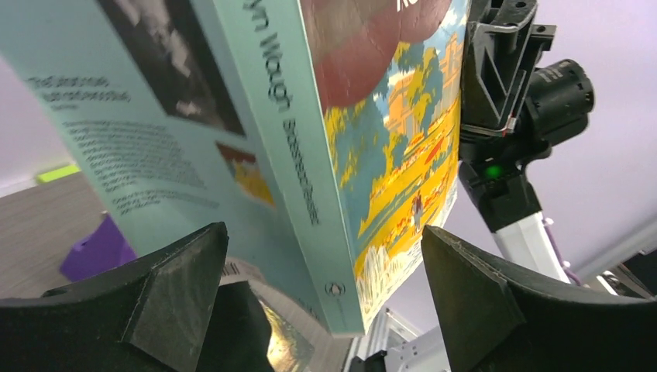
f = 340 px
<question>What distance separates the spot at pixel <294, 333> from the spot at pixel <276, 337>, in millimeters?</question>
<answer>Close to 56 millimeters.</answer>
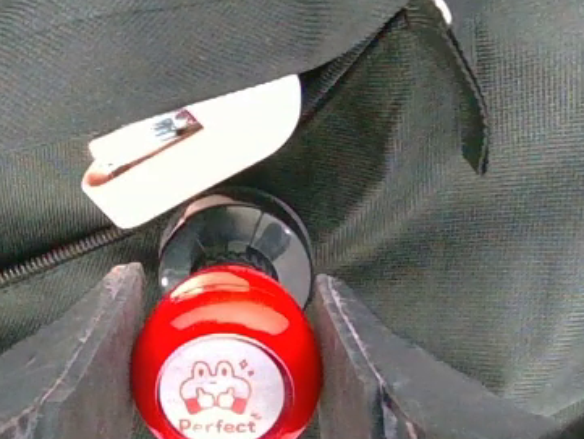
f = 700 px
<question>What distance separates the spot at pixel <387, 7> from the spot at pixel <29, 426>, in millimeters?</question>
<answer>Close to 108 millimeters.</answer>
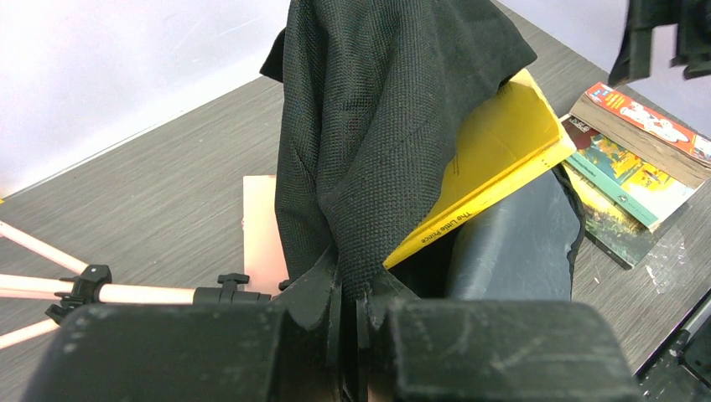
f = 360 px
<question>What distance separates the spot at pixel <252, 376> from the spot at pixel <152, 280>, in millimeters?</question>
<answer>Close to 525 millimeters.</answer>
